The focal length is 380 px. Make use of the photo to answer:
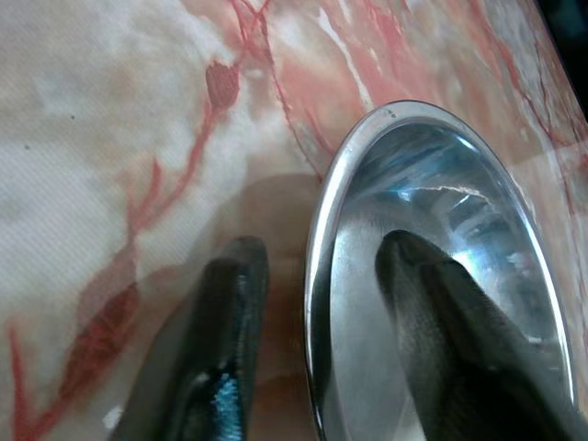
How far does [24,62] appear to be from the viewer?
101 millimetres

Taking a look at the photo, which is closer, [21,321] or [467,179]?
[21,321]

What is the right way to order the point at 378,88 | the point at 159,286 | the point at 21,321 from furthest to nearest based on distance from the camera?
1. the point at 378,88
2. the point at 159,286
3. the point at 21,321

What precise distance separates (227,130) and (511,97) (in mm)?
353

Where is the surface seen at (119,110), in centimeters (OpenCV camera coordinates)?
(-5.5, -3.4, 11.6)

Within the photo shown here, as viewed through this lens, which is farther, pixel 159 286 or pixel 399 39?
pixel 399 39

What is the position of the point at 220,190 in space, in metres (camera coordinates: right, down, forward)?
(-0.027, -0.010, 0.132)

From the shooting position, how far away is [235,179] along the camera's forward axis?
13.8 cm

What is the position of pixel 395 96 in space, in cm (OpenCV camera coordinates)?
(6.2, -7.8, 23.7)

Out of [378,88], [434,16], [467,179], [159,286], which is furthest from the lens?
[434,16]

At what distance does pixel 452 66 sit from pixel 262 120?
22.1 cm

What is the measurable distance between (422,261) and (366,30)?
193mm

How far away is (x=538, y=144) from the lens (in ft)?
1.31

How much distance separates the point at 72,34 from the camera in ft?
0.37

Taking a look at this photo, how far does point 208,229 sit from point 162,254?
0.02 m

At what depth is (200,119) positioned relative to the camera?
0.443 feet

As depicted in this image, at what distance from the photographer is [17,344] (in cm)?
8.3

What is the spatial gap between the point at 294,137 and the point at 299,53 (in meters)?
0.05

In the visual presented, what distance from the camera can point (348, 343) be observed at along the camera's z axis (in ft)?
0.45

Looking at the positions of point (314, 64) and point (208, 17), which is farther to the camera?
point (314, 64)

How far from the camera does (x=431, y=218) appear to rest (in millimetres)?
184

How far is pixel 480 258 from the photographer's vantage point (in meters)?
0.19

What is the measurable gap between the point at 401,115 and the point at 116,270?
10.5cm
